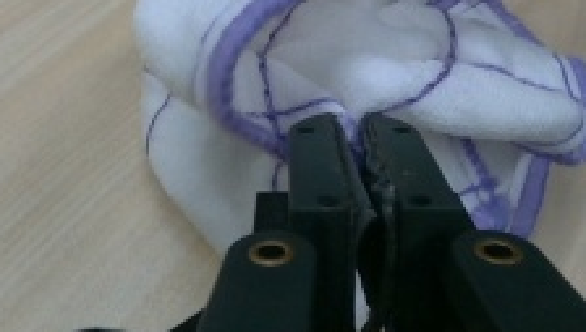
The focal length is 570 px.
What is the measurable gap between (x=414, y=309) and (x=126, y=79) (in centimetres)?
13.7

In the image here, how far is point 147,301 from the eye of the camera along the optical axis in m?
0.149

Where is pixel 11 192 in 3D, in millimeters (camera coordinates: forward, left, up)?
(162, 79, -7)

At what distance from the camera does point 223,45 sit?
0.326ft

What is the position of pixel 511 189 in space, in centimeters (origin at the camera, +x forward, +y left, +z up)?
(12.9, -5.0, -0.5)

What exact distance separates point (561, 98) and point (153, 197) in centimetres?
11.0

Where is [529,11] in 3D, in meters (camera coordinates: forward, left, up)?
(0.216, -0.093, 0.061)

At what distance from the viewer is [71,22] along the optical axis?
19.6 cm

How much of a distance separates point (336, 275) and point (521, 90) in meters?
0.068

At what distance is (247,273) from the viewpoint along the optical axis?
0.067m

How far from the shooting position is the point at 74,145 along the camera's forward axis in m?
0.171

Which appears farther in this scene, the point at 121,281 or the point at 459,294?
the point at 121,281

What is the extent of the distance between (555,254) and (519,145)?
0.056 m

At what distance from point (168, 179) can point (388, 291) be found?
91 mm

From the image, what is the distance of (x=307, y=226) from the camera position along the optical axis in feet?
0.253

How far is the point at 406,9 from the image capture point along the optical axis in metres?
0.146

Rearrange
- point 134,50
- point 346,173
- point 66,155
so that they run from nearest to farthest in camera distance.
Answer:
point 346,173 < point 66,155 < point 134,50

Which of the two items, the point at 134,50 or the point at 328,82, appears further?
the point at 134,50

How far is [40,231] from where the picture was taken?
157 millimetres

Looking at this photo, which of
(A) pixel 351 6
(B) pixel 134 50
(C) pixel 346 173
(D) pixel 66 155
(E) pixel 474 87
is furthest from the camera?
(B) pixel 134 50

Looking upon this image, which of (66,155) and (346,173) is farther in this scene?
(66,155)

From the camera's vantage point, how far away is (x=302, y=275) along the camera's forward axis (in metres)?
0.067
